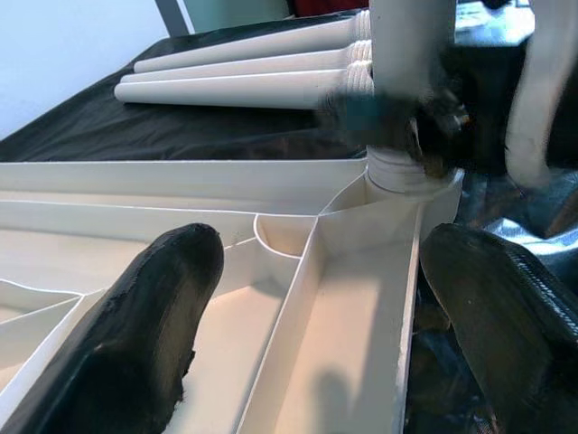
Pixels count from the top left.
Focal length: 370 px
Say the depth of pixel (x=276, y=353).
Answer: 6.0 in
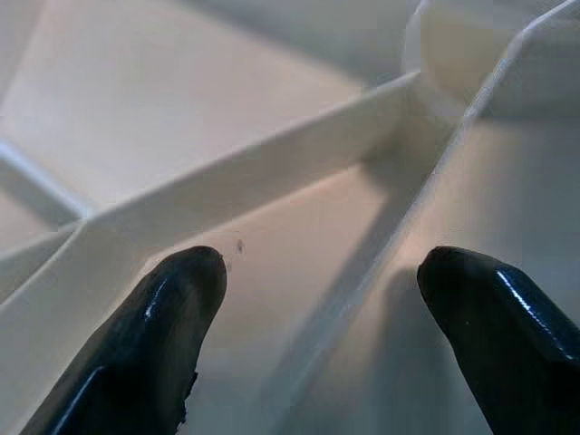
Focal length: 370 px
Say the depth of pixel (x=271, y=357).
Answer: 4.2 in
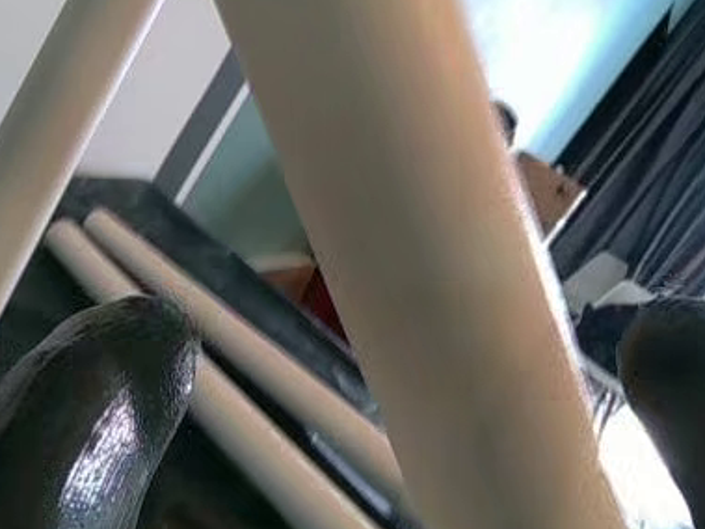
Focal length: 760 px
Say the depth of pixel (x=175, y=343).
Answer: 3.7 in
